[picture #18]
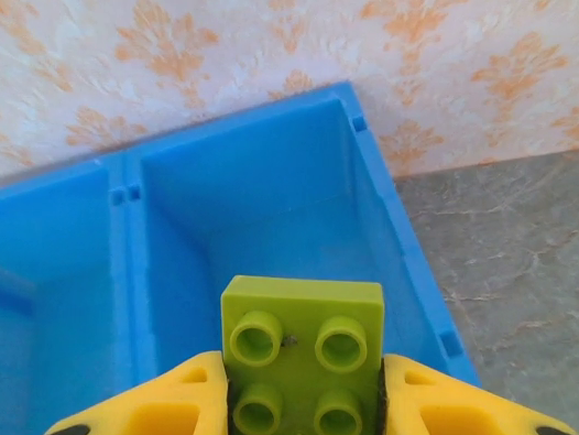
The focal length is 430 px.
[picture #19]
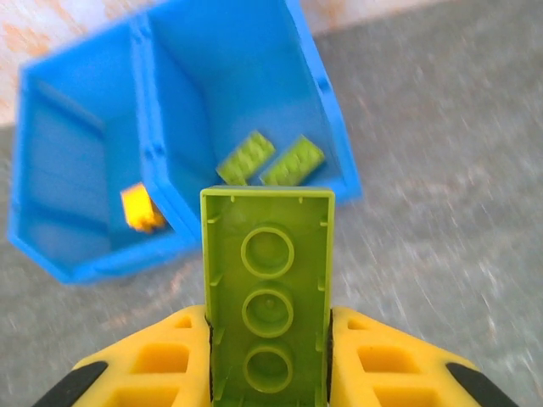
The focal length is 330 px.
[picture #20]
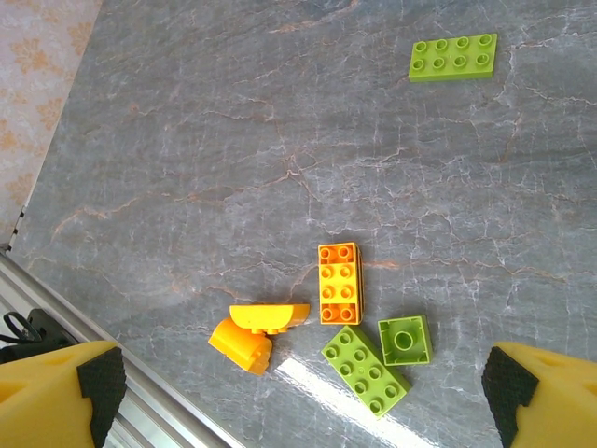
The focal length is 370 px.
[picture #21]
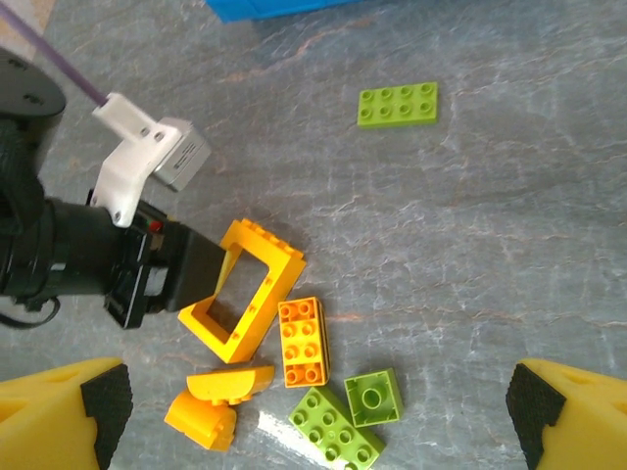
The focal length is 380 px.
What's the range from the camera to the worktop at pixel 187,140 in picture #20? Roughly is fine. The worktop at pixel 187,140 in picture #20 lies at roughly 17 inches from the camera.
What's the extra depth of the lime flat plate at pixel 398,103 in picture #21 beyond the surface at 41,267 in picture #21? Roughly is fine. From the camera, the lime flat plate at pixel 398,103 in picture #21 is more distant than the surface at 41,267 in picture #21 by 4 inches.
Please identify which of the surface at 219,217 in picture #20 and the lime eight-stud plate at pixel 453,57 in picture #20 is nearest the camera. The surface at 219,217 in picture #20 and the lime eight-stud plate at pixel 453,57 in picture #20 differ in depth, and the closer of them is the lime eight-stud plate at pixel 453,57 in picture #20.
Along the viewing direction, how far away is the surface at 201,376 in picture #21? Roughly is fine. The depth of the surface at 201,376 in picture #21 is 12 inches.
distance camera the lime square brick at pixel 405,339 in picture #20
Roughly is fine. The depth of the lime square brick at pixel 405,339 in picture #20 is 10 inches.
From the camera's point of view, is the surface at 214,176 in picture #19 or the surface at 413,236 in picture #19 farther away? Between the surface at 413,236 in picture #19 and the surface at 214,176 in picture #19, the one lying at greater depth is the surface at 214,176 in picture #19.
